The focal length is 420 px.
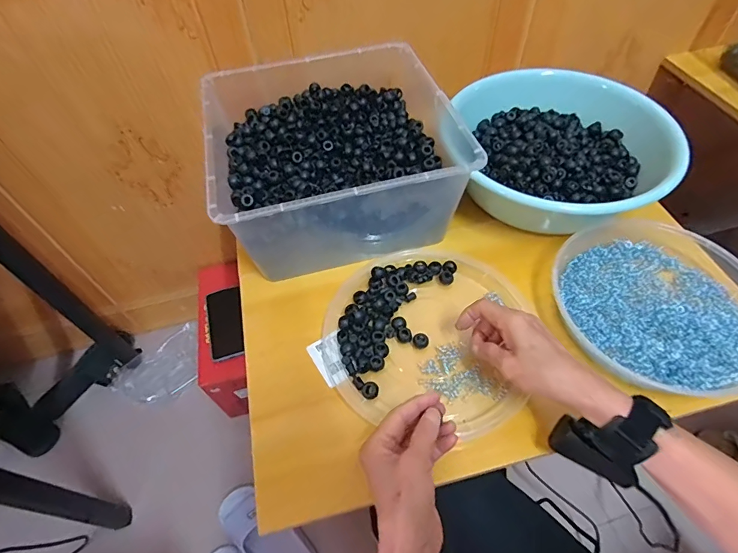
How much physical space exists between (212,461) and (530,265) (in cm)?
79.6

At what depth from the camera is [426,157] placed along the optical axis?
54.3cm

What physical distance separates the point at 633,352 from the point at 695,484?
6.61 inches

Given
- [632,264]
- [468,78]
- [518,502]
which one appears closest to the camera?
[518,502]

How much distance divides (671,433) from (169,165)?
76.6 cm

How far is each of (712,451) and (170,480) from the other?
2.992 feet

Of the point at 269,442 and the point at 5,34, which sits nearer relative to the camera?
the point at 269,442

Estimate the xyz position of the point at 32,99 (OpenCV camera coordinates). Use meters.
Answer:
(-0.467, -0.246, 0.581)

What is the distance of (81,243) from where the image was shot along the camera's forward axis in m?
0.804

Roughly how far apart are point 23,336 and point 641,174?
123.2cm

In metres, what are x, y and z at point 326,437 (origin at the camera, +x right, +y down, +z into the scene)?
(-0.043, 0.164, 0.426)

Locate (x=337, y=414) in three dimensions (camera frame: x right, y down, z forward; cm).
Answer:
(-3.3, 14.4, 43.7)

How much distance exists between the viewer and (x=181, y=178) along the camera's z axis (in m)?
0.750

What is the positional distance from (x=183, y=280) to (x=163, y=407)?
0.933 feet

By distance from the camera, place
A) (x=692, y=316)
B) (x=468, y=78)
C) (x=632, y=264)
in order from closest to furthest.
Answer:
(x=692, y=316) → (x=632, y=264) → (x=468, y=78)

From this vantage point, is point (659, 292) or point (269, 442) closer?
point (269, 442)

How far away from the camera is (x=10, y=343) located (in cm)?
92.8

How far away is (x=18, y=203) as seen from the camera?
2.301 feet

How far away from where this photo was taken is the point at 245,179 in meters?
0.521

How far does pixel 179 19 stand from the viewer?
0.559m

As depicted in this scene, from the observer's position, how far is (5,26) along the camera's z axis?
0.510m

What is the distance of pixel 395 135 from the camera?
1.961ft

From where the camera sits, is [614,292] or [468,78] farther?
[468,78]
